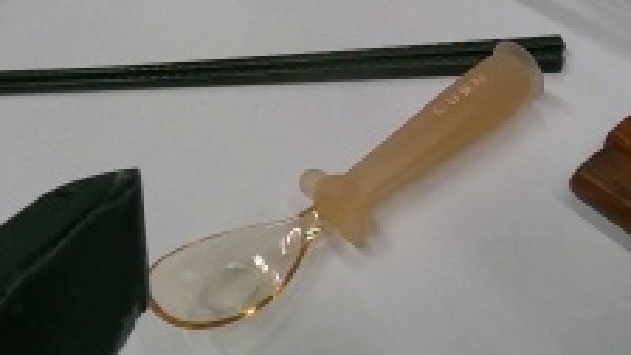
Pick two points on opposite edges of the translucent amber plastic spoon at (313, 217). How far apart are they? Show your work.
Physical size ≈ 12.8 cm
Edges: (161, 315), (539, 75)
Size in pixels = √((539 - 161)² + (315 - 75)²) = 448 px
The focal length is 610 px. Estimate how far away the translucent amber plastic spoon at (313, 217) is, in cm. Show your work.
Distance = focal length · physical size / size in pixels = 610 · 12.8 / 448 = 17.4 cm
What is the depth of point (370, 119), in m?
0.201
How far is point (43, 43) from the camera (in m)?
0.264
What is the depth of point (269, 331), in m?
0.155
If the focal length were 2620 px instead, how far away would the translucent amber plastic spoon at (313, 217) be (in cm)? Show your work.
Distance = focal length · physical size / size in pixels = 2620 · 12.8 / 448 = 74.9 cm
